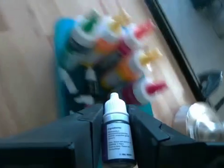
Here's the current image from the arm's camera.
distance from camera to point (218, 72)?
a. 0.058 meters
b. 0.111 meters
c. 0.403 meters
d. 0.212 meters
c
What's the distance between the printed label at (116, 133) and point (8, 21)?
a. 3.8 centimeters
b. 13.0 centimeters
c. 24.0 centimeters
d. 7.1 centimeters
c
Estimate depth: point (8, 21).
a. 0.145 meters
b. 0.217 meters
b
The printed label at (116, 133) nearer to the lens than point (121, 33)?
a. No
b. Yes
b
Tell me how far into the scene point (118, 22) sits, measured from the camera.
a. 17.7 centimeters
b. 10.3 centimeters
a
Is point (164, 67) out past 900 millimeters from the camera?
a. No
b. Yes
a
